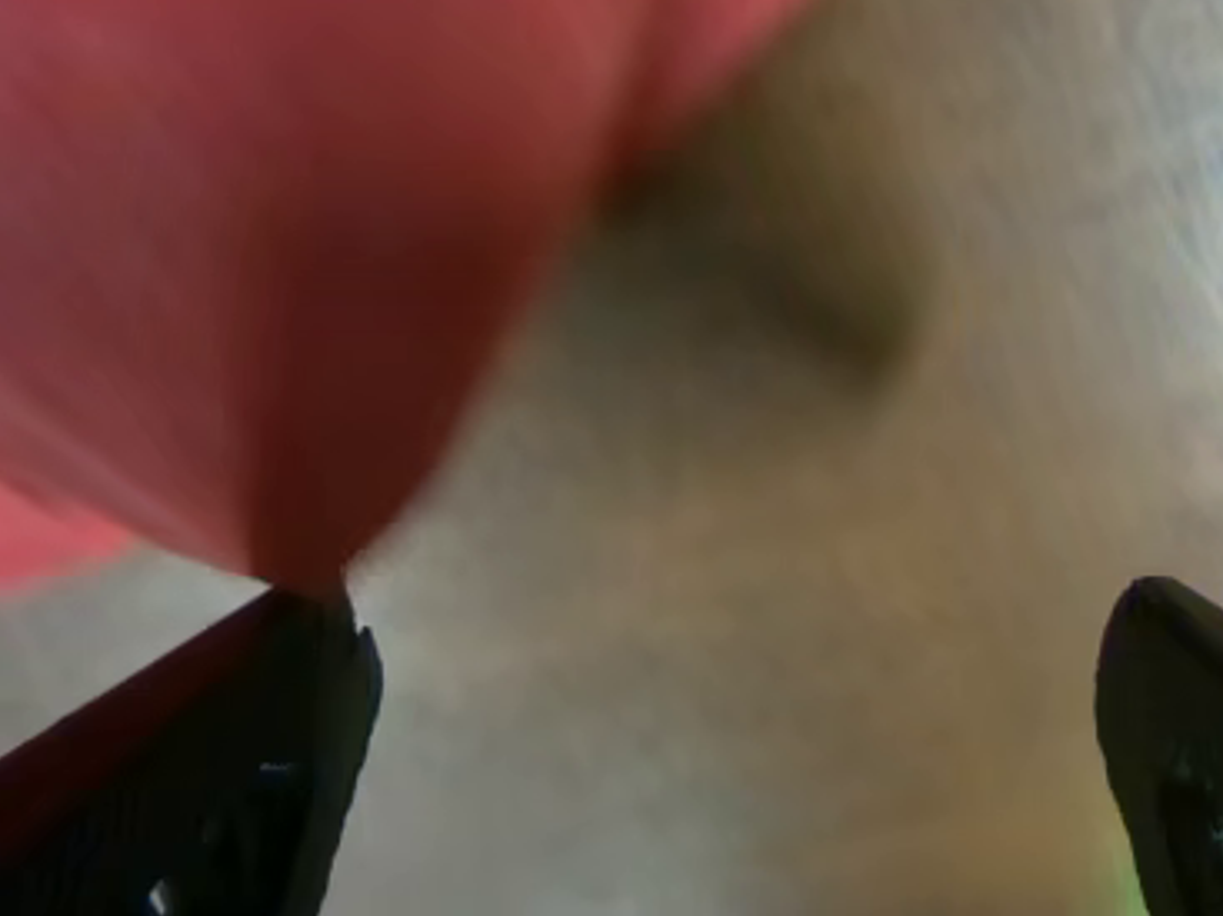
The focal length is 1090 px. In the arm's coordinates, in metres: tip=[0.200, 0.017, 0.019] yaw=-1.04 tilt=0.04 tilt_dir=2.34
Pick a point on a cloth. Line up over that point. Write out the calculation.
Cloth: pixel (201, 21)
Going straight down, the gripper lands at: (742, 494)
Gap right in the picture ≈ -0.048 m
Gap up in the picture ≈ 0.055 m
Picture right, in the arm's axes = (cos(yaw), sin(yaw)) = (cos(-1.04), sin(-1.04)) = (0.506, -0.862)
Picture up, in the arm's axes = (-sin(yaw), cos(yaw)) = (0.862, 0.506)
Move = gap right × picture right + gap up × picture up = -0.048 × (0.506, -0.862) + 0.055 × (0.862, 0.506) = (0.023, 0.069) m
Target = tip + move = (0.200, 0.017) + (0.023, 0.069) = (0.223, 0.086) m
Distance to move = √(0.023² + 0.069²) = 0.073 m
Already lined up (within 0.02 m)? 0.073 ≥ 0.02, so no
